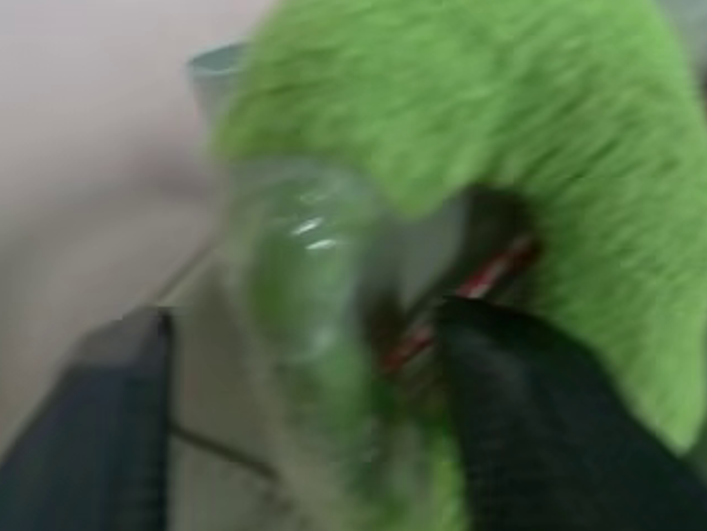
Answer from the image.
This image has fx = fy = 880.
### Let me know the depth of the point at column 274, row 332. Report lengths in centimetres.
9.5

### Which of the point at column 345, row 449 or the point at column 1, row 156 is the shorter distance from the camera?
point at column 345, row 449

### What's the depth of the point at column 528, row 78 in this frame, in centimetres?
9.2

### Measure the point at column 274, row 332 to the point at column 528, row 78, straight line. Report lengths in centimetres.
3.7

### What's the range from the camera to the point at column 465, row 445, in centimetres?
9.5

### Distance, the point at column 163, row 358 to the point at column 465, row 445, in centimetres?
3.3

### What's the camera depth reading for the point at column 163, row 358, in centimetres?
9.2

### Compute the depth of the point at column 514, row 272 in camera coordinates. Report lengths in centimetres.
10.8

